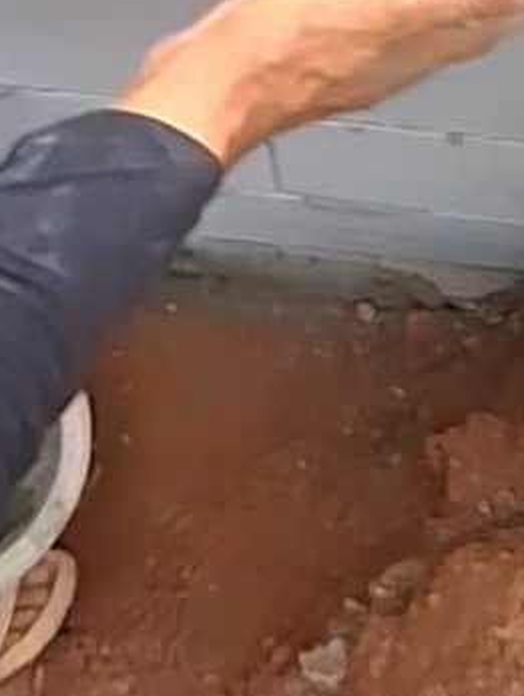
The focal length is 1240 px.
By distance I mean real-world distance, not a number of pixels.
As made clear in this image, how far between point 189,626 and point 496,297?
409 mm

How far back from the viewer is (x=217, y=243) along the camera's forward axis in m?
1.206

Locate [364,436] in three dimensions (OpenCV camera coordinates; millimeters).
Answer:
(97, 81, 1174)

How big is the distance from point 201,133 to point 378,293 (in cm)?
80.1

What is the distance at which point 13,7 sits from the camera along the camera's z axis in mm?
657

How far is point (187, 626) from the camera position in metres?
1.116

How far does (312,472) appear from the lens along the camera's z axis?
114.8 cm

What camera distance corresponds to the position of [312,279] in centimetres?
121.4

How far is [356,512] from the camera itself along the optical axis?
1079mm

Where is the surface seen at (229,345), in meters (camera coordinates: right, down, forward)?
(-0.032, -0.003, 1.266)

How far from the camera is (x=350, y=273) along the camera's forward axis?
119.7cm

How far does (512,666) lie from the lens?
30.16 inches

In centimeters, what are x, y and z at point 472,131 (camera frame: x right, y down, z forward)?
(13.4, -13.7, 77.1)

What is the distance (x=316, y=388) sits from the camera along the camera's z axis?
1.218 meters

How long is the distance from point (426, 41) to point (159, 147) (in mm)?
108

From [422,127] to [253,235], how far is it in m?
0.413

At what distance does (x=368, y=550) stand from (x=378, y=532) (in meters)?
0.019
